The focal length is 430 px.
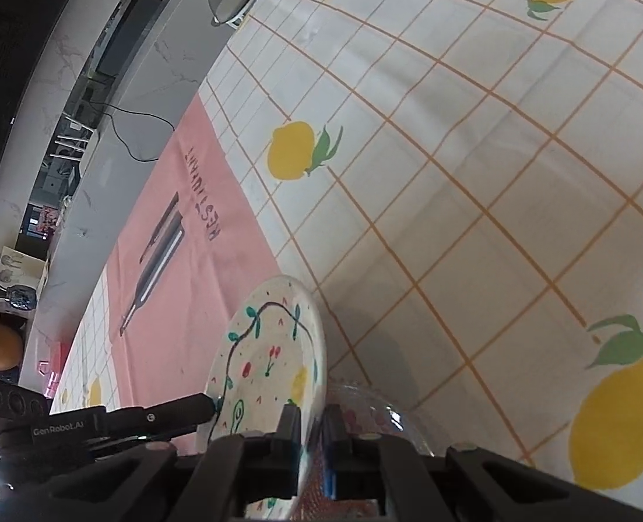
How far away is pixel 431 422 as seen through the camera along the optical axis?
7.26 inches

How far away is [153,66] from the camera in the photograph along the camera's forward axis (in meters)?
1.468

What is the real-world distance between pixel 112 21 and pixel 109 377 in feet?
5.391

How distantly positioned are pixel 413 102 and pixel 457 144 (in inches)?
1.88

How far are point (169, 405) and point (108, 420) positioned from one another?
4.1cm

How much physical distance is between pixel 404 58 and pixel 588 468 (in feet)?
0.830

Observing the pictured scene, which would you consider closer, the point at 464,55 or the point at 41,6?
the point at 464,55

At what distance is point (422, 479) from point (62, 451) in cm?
23.6

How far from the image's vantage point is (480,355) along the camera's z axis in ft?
0.584

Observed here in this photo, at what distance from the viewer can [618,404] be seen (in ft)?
0.423

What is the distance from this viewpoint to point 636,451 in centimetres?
11.7

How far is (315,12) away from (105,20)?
5.276 feet

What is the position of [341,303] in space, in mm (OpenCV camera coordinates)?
(11, 24, 246)

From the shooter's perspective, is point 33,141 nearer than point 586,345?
No

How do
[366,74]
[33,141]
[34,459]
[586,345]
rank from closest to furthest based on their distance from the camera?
[586,345] < [34,459] < [366,74] < [33,141]

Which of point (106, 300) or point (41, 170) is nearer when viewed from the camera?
point (106, 300)

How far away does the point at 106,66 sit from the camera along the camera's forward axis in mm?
1600

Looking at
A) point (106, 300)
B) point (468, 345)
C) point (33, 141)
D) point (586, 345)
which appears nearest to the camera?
point (586, 345)

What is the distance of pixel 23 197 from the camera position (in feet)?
5.801

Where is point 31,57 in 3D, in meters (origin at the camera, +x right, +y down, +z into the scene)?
(-1.142, -0.859, 1.334)

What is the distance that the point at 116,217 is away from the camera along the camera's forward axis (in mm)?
1811

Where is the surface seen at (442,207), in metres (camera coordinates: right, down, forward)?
(0.061, -0.028, 0.214)

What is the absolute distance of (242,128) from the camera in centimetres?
39.2
